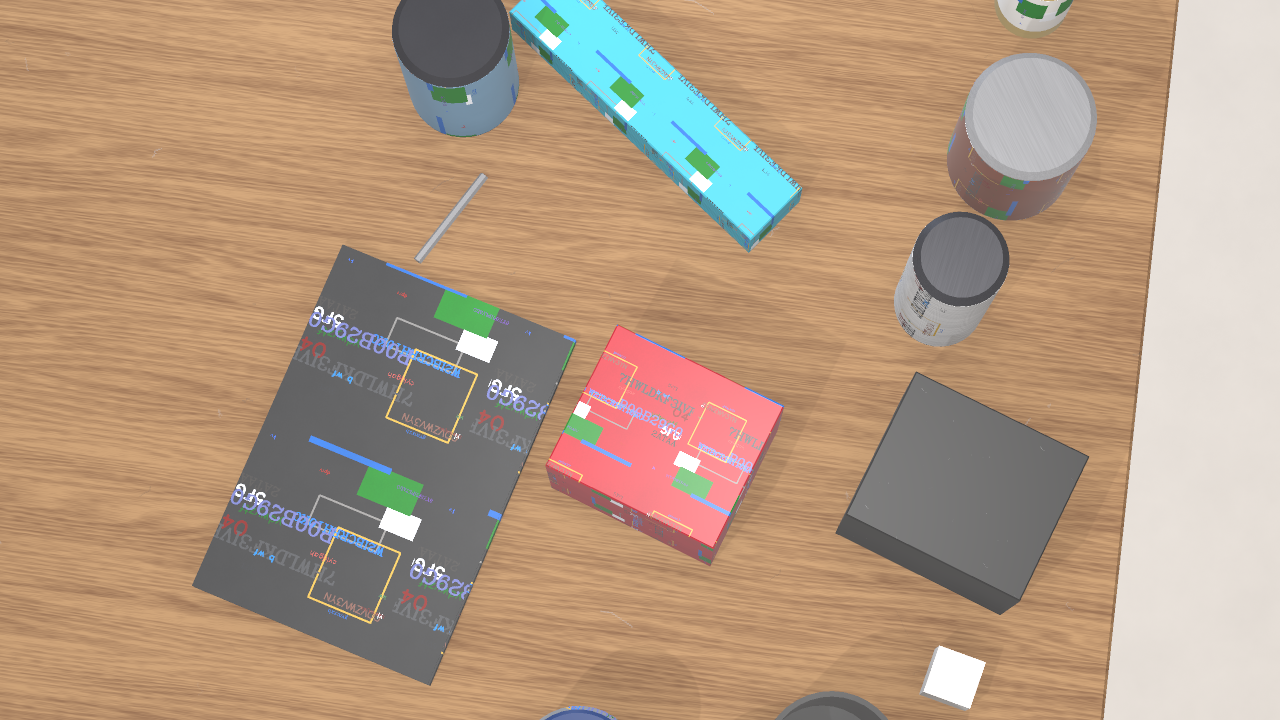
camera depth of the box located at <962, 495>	1.58 m
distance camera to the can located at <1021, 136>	1.60 m
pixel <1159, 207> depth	2.67 m
